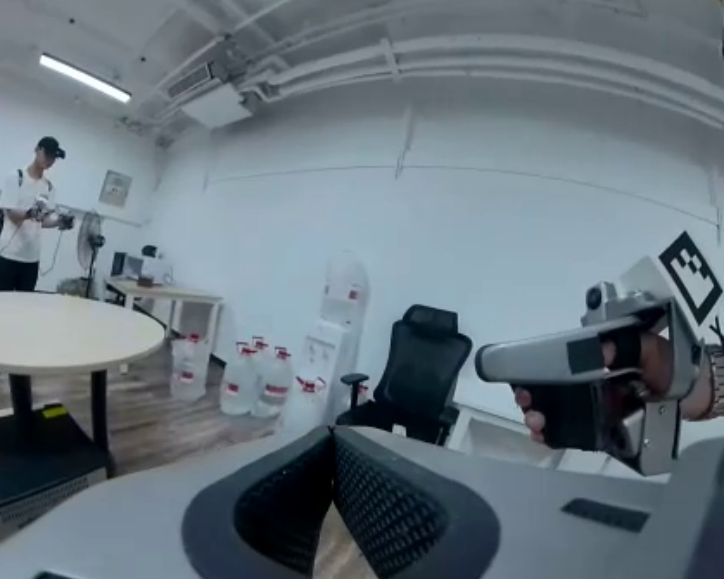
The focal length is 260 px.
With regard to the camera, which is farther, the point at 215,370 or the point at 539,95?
the point at 215,370

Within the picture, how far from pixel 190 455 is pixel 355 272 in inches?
66.86

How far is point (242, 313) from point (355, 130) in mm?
2278

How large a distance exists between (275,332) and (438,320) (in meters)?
1.560

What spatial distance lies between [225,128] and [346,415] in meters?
4.321

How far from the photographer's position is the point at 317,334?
1.902m

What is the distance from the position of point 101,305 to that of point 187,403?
111.5 cm

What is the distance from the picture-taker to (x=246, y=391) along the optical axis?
1909 millimetres

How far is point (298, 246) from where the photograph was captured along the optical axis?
8.117 ft

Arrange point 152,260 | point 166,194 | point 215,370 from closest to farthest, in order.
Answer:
point 152,260, point 215,370, point 166,194

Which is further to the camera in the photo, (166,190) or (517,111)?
(166,190)

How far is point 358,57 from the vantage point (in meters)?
1.691

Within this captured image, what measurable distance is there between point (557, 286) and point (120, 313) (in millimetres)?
2668

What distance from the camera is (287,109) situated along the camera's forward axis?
2851 mm

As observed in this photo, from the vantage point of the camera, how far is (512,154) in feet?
5.929

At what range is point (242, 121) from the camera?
126.43 inches

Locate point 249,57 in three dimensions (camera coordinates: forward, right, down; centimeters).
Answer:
(222.9, -119.5, -268.2)

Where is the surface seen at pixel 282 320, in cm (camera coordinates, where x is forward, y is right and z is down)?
(244.3, -77.2, 30.5)

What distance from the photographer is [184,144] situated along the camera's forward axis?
392.4cm

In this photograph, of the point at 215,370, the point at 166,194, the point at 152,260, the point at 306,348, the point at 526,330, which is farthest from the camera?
the point at 166,194

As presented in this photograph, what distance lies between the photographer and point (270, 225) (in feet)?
8.763

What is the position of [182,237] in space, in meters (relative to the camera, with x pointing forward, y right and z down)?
(3.434, -2.762, -0.831)

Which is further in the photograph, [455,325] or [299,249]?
[299,249]
